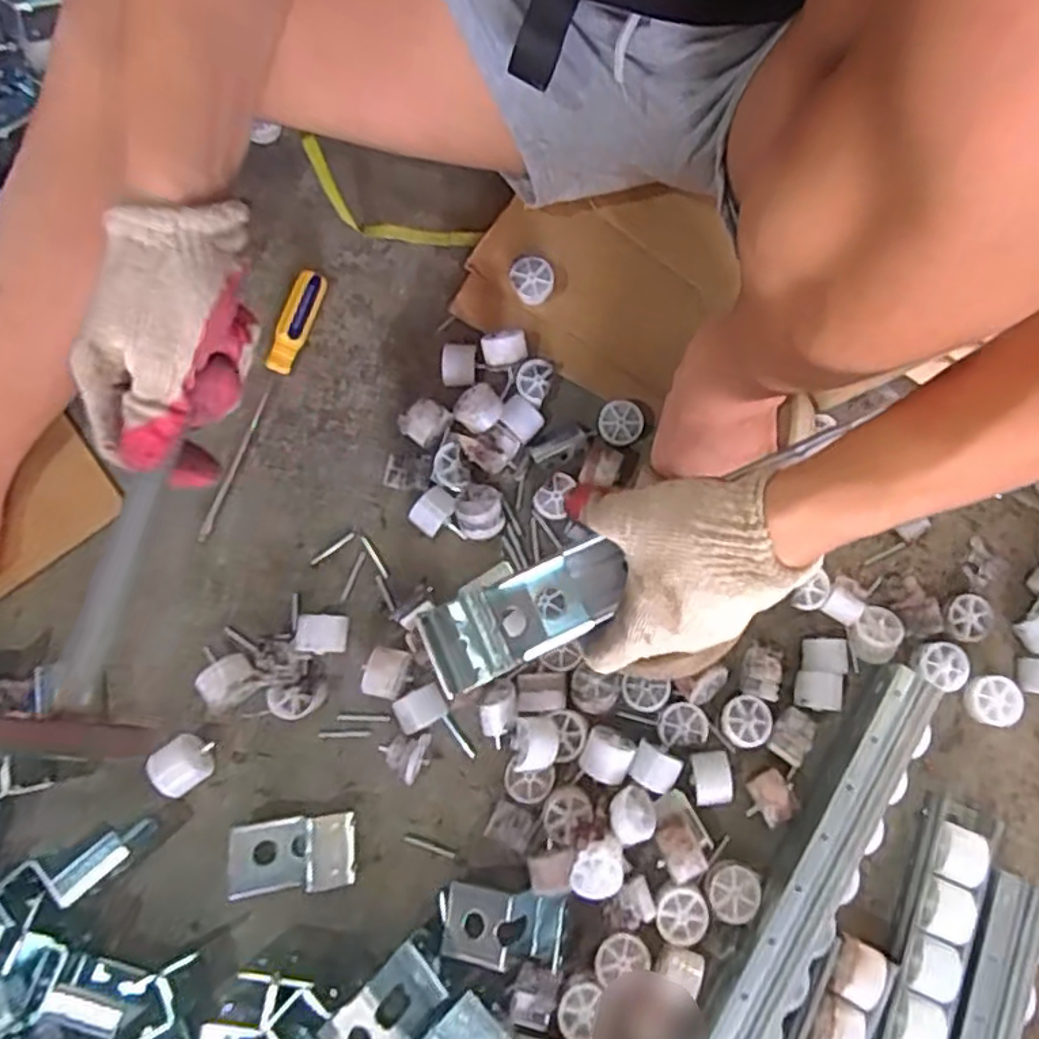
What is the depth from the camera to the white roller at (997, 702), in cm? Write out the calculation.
Edges: (963, 702), (1025, 702)
Physical span across the view ≈ 4.5 cm
Span in pixels = 1025 - 963 = 62 px
Focal length ≈ 760 px
Depth = focal length · physical span / span in pixels = 760 · 4.5 / 62 = 55.2 cm
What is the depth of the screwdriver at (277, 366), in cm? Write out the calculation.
Edges: (314, 271), (205, 542)
Physical span across the view ≈ 22.9 cm
Span in pixels = √((314 - 205)² + (542 - 271)²) = 292 px
Depth = focal length · physical span / span in pixels = 760 · 22.9 / 292 = 59.6 cm
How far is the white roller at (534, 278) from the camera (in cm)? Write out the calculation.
Edges: (531, 255), (531, 308)
Physical span across the view ≈ 4.3 cm
Span in pixels = 308 - 255 = 53 px
Depth = focal length · physical span / span in pixels = 760 · 4.3 / 53 = 61.7 cm
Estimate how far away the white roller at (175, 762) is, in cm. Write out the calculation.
Edges: (152, 787), (212, 743)
Physical span across the view ≈ 5.3 cm
Span in pixels = √((212 - 152)² + (787 - 743)²) = 74 px
Depth = focal length · physical span / span in pixels = 760 · 5.3 / 74 = 54.4 cm
